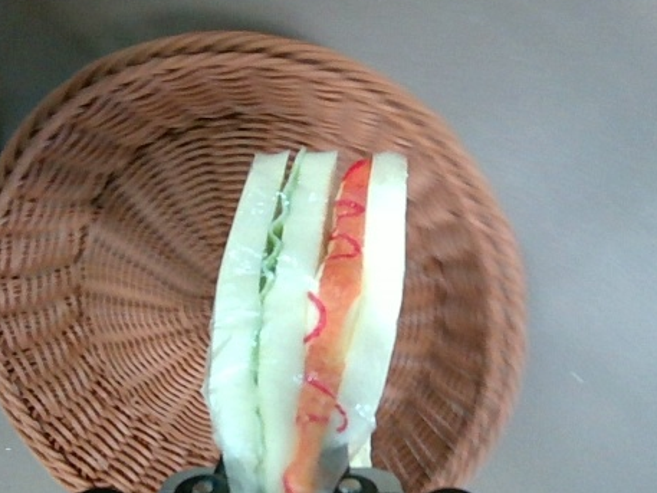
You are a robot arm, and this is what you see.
depth order the spot at pixel (411, 309) vs the triangular white-bread sandwich seen at (309, 341) - farther: spot at pixel (411, 309)
the spot at pixel (559, 114) depth (mm): 299
camera depth of the spot at pixel (58, 137) (mm): 281
closest to lens, the spot at pixel (450, 177) or the spot at pixel (151, 447): spot at pixel (450, 177)
the spot at pixel (453, 144) depth value (mm): 253
the spot at pixel (442, 384) z-depth (mm): 310
